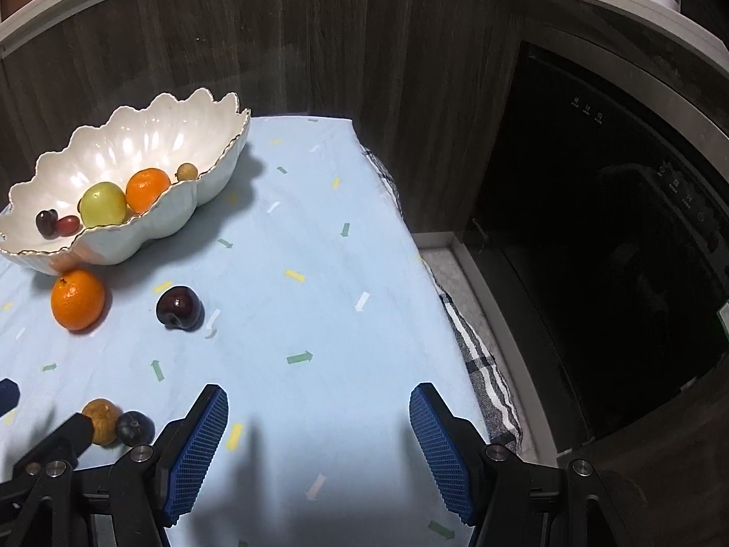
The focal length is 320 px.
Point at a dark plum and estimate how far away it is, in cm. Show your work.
Position in the image: (179, 308)
Edges: (180, 285), (180, 330)
Size in pixels = 330 − 285 = 45 px
Real size ≈ 2.8 cm
Distance from the camera = focal length × real size ÷ size in pixels = 320 × 2.8 ÷ 45 = 19.9 cm
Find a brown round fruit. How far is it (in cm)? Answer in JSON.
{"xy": [101, 421], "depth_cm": 14.1}
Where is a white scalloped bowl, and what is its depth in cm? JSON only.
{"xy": [147, 137], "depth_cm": 32.7}
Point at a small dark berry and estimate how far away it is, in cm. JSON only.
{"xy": [134, 427], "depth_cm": 14.6}
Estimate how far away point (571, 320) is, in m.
0.450
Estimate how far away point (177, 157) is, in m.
0.327
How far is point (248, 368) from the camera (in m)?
0.181
